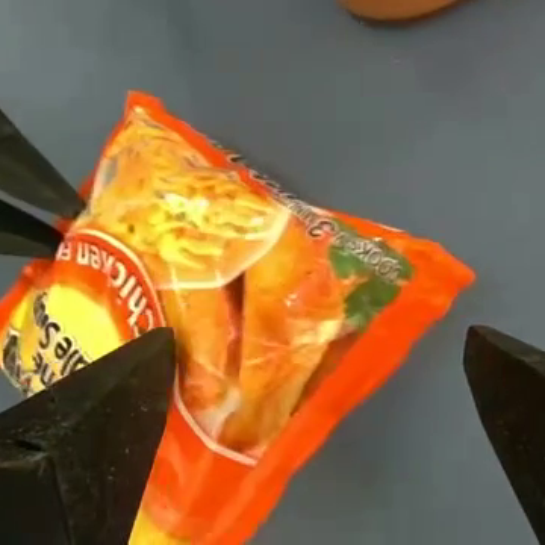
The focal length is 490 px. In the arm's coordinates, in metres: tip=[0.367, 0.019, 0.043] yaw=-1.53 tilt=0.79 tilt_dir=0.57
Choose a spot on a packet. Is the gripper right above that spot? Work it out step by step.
Packet: at (298, 292)
Going straight down, the gripper lands at: (332, 353)
Gap right in the image ≈ -0.005 m
Gap up in the image ≈ 0.014 m
Image right, in the arm's axes = (cos(yaw), sin(yaw)) = (cos(-1.53), sin(-1.53)) = (0.041, -0.999)
Image up, in the arm's axes = (-sin(yaw), cos(yaw)) = (0.999, 0.041)
Move = gap right × image right + gap up × image up = -0.005 × (0.041, -0.999) + 0.014 × (0.999, 0.041) = (0.014, 0.006) m
Target = tip + move = (0.367, 0.019) + (0.014, 0.006) = (0.381, 0.025) m
Distance to move = √(0.014² + 0.006²) = 0.015 m
Lined up (within 0.02 m)? 0.015 < 0.02, so yes
